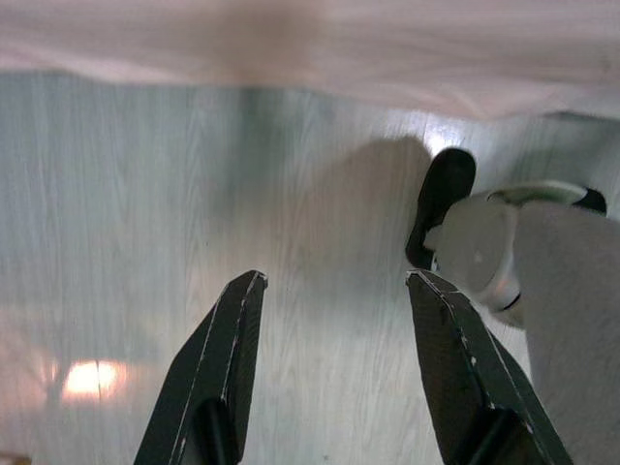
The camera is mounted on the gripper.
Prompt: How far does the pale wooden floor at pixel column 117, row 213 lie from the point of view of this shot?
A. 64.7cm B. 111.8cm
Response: A.

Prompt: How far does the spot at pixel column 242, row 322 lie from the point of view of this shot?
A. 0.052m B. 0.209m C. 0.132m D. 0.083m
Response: D.

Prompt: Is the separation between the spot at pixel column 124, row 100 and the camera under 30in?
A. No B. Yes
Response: B.

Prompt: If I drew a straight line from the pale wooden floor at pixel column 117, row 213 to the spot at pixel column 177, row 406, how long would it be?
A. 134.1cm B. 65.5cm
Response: B.

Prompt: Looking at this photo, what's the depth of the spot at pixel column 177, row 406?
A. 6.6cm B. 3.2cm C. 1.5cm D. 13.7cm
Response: A.

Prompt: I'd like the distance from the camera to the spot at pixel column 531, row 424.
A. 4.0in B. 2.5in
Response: B.

